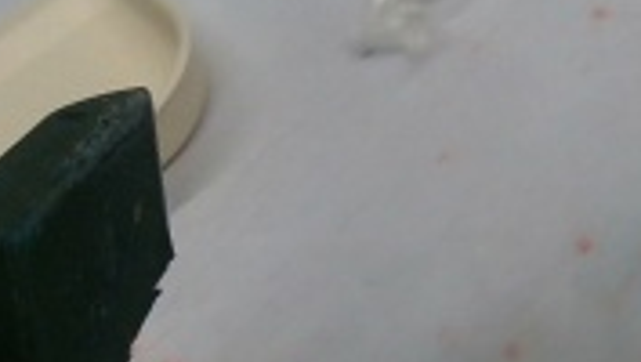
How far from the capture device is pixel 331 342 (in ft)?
0.566

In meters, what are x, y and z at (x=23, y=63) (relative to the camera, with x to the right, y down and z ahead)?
(-0.092, -0.037, 0.256)

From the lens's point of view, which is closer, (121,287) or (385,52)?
(121,287)

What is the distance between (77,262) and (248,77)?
14.6 cm

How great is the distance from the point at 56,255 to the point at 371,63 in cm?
14.7

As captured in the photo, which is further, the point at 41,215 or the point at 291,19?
the point at 291,19

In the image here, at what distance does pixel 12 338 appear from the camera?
0.255 ft

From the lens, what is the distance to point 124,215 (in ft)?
0.328

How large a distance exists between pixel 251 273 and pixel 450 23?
9.0 centimetres

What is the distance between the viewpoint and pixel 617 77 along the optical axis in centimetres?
19.3

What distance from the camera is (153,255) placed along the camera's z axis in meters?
0.110

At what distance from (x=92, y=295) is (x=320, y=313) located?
9.2cm

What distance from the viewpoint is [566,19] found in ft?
0.684

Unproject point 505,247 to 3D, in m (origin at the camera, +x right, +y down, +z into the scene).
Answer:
(0.042, 0.015, 0.174)

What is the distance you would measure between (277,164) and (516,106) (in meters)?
0.063

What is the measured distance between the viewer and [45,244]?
0.265ft

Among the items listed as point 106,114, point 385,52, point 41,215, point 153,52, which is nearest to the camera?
point 41,215

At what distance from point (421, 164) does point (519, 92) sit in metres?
0.033

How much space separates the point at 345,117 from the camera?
209 mm

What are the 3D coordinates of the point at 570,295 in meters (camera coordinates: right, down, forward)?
(0.053, 0.024, 0.163)

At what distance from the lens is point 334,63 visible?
8.74 inches

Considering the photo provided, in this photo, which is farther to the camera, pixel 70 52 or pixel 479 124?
pixel 70 52

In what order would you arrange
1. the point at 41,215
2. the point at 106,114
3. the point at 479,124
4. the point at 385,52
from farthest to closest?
1. the point at 385,52
2. the point at 479,124
3. the point at 106,114
4. the point at 41,215
